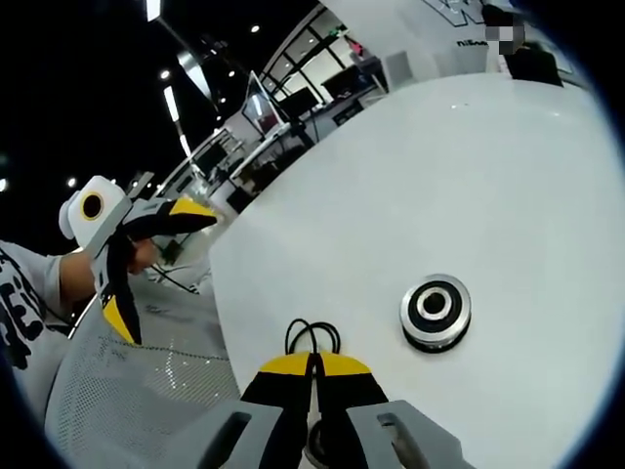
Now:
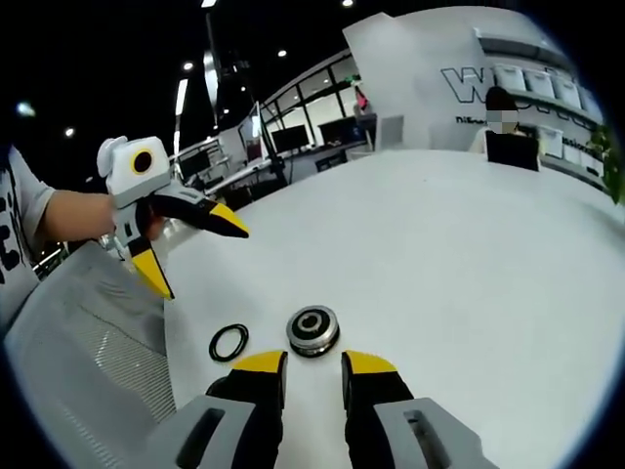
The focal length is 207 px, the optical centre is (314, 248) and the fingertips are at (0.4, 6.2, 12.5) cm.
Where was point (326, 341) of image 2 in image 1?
[459, 332]
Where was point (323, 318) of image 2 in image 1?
[453, 297]
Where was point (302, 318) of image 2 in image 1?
[420, 298]
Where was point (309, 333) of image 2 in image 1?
[437, 323]
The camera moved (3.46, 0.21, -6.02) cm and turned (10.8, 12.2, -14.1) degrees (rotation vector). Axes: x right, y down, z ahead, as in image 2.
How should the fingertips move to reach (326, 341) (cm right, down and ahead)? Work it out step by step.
Match in image 1: (459, 332)
Lens distortion: too large to triangulate
Estimated depth ≈ 14.4 cm
Right of the camera ≈ 0.9 cm
Down from the camera ≈ 7.0 cm
Offset = (right, down, depth) - fingertips = (0.9, 7.0, 14.4) - (0.4, 6.2, 12.5) = (0.5, 0.8, 1.9) cm
Between the fingers? no
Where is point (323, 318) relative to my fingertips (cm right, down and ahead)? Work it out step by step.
Match in image 1: (453, 297)
Lens distortion: too large to triangulate
Estimated depth ≈ 15.7 cm
Right of the camera ≈ 0.7 cm
Down from the camera ≈ 5.5 cm
Offset = (right, down, depth) - fingertips = (0.7, 5.5, 15.7) - (0.4, 6.2, 12.5) = (0.3, -0.7, 3.2) cm
Between the fingers? no
